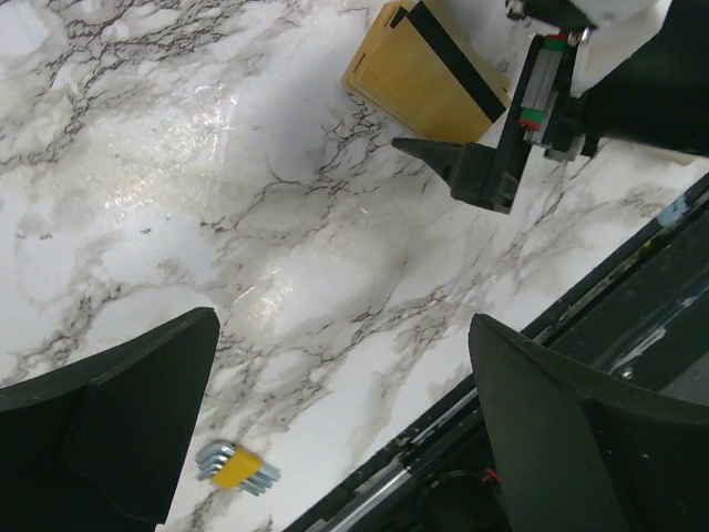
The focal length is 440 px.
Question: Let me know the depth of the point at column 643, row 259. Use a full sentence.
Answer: The point at column 643, row 259 has a depth from the camera of 35.6 cm.

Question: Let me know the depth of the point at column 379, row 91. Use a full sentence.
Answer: The point at column 379, row 91 has a depth from the camera of 25.9 cm.

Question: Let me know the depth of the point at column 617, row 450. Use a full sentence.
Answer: The point at column 617, row 450 has a depth from the camera of 6.3 cm.

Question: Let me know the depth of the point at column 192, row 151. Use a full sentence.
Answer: The point at column 192, row 151 has a depth from the camera of 25.1 cm.

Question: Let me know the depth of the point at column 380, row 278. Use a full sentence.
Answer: The point at column 380, row 278 has a depth from the camera of 30.2 cm.

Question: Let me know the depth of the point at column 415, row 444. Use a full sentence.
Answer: The point at column 415, row 444 has a depth from the camera of 36.6 cm.

